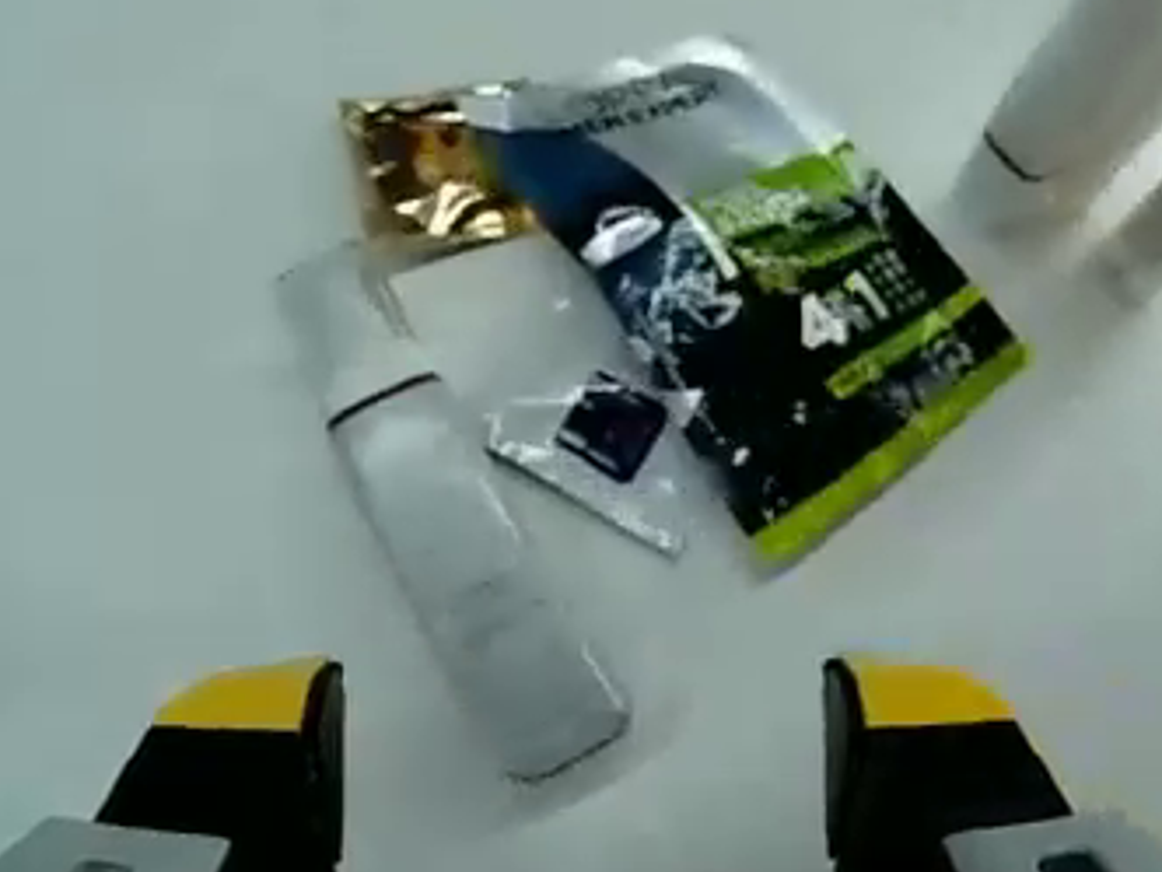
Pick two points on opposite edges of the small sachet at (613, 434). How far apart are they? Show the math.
Physical span ≈ 3.2 cm
Edges: (573, 500), (641, 389)
Apparent span = √((641 − 573)² + (500 − 389)²) = 130 px
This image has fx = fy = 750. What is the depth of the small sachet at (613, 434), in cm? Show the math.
Depth = focal length × physical span ÷ apparent span = 750 × 3.2 ÷ 130 = 18.5 cm
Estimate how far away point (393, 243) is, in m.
0.199
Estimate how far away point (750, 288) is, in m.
0.199
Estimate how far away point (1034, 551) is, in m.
0.177
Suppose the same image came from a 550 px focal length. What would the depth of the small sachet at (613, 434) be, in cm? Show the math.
Depth = focal length × physical span ÷ apparent span = 550 × 3.2 ÷ 130 = 13.5 cm
